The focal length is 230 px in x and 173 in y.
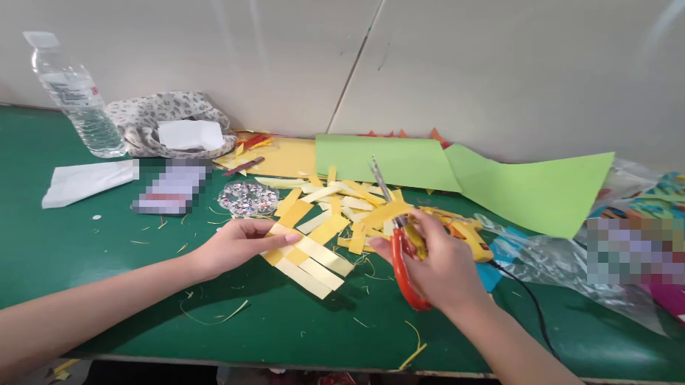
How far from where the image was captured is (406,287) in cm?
21.4

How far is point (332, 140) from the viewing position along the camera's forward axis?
59.9 cm

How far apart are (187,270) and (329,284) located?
0.143 m

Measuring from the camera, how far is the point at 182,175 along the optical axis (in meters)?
0.355

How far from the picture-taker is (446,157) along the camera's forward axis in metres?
0.631

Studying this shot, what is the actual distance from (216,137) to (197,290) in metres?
0.379

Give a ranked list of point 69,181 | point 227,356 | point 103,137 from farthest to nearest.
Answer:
point 103,137, point 69,181, point 227,356

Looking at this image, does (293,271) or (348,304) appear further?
(348,304)

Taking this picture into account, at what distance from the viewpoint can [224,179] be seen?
0.384m

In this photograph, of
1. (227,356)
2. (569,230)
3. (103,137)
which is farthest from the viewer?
(569,230)

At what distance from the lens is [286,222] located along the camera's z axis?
245 millimetres

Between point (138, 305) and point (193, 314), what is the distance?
2.22 inches

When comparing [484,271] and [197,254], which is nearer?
[197,254]

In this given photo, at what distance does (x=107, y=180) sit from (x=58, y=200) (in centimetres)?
7.4

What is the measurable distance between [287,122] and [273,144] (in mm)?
110

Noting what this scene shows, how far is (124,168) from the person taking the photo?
33.2cm

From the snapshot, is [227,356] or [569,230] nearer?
[227,356]

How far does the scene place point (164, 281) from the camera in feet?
0.570

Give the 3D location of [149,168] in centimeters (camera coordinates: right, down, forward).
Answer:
(-33.7, -5.8, 34.0)

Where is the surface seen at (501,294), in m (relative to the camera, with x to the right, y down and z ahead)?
(0.207, 0.183, 0.375)

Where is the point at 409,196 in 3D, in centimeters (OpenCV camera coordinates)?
(12.8, 1.3, 51.9)

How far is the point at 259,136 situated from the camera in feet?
1.791

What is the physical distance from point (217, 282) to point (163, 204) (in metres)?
0.176
